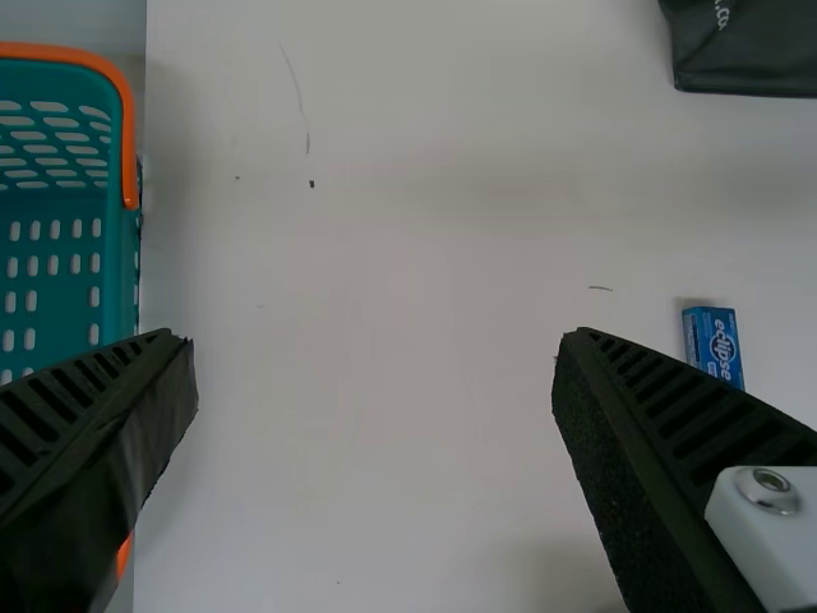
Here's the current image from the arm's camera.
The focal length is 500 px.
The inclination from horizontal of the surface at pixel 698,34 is 69 degrees.
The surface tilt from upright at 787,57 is 32 degrees.
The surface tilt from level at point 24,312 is 0 degrees.
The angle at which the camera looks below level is 75 degrees.
